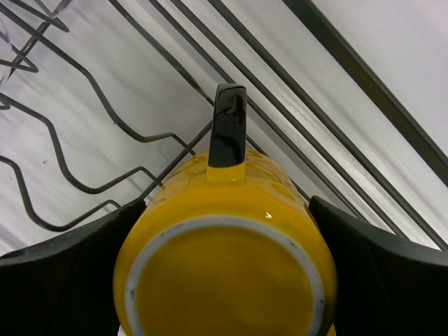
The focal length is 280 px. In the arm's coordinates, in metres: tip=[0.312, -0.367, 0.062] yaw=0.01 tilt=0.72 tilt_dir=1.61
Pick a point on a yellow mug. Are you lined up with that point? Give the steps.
Yellow mug: pixel (225, 267)
Spot straight below the gripper: (225, 203)
Error right in the picture: about 0.002 m
Error up in the picture: about 0.001 m
Picture right, in the arm's axes = (cos(yaw), sin(yaw)) = (cos(0.01), sin(0.01)) = (1.000, 0.010)
Picture up, in the arm's axes = (-sin(yaw), cos(yaw)) = (-0.010, 1.000)
Move = error right * picture right + error up * picture up = 0.002 * (1.000, 0.010) + 0.001 * (-0.010, 1.000) = (0.002, 0.001) m
Goal = tip + move = (0.312, -0.367) + (0.002, 0.001) = (0.314, -0.366) m
Distance to move = sqrt(0.002^2 + 0.001^2) = 0.002 m
Lined up (within 0.02 m)? 0.002 < 0.02, so yes
